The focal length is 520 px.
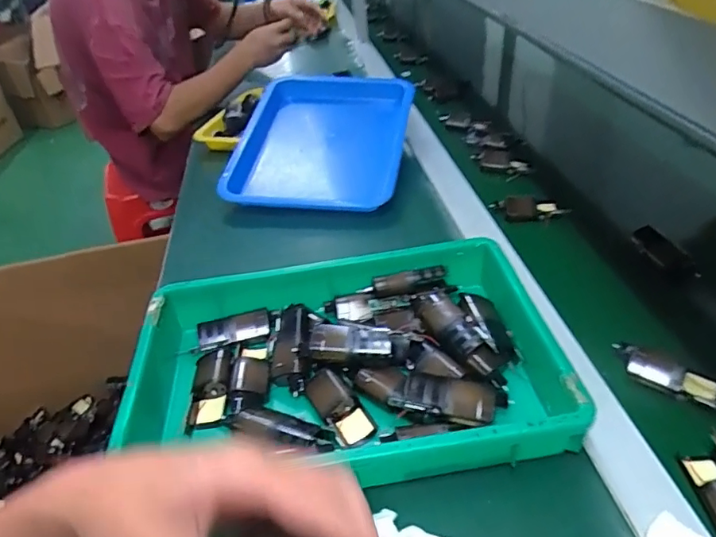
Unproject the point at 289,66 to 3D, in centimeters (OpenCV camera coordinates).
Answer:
(-18.3, -54.3, 139.8)

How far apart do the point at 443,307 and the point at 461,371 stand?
2.75 inches

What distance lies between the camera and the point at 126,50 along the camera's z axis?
1059mm

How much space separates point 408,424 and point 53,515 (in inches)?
10.82

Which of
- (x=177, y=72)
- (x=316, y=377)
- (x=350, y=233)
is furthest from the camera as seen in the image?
(x=177, y=72)

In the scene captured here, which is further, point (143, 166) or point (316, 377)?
point (143, 166)

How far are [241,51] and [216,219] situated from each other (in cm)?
60.4

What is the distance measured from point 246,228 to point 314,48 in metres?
0.85

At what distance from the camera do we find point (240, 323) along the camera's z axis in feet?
1.90

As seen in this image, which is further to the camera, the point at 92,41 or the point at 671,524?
the point at 92,41

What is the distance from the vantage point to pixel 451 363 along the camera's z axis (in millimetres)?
482

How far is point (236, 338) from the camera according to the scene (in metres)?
0.55

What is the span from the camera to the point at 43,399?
102.8 cm

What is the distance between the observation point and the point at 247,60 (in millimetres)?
1236

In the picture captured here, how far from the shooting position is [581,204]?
0.69m

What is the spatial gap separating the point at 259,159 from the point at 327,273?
415 mm

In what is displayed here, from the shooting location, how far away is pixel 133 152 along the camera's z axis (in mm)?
1289

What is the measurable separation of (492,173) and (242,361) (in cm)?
53.4

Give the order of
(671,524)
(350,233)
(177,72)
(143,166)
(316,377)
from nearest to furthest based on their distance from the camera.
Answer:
(671,524) → (316,377) → (350,233) → (143,166) → (177,72)

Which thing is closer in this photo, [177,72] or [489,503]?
[489,503]

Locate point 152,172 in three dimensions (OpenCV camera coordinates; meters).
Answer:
(-0.526, -0.245, 1.331)

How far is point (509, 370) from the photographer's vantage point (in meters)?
0.49

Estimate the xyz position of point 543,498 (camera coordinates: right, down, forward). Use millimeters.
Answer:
(141, 176, 397)
